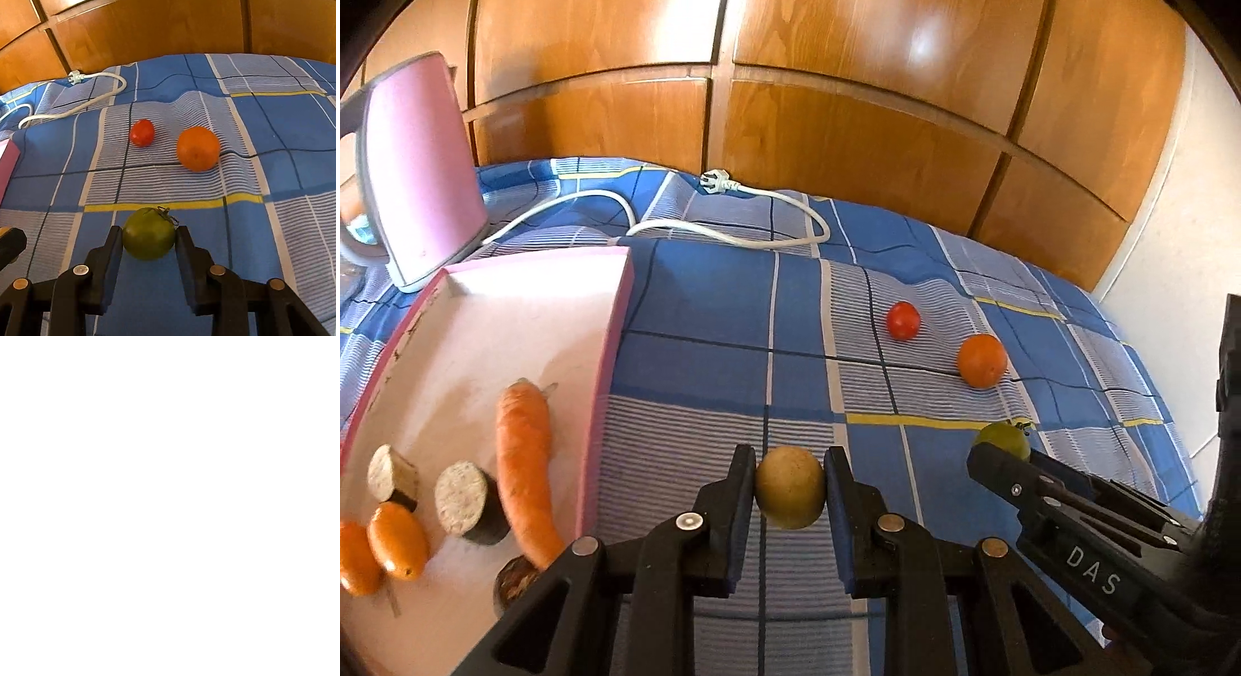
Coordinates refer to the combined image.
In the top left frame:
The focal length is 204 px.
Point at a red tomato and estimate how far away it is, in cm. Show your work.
Position in the image: (142, 133)
Edges: (142, 119), (142, 147)
Span in pixels = 147 − 119 = 28 px
True span ≈ 3.0 cm
Distance = focal length × true span / span in pixels = 204 × 3.0 / 28 = 21.9 cm
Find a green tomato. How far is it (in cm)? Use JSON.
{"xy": [149, 233], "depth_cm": 10.7}
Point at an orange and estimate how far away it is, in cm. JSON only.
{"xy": [198, 149], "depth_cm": 16.1}
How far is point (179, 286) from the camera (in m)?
0.124
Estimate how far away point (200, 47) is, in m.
0.336
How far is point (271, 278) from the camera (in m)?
0.107
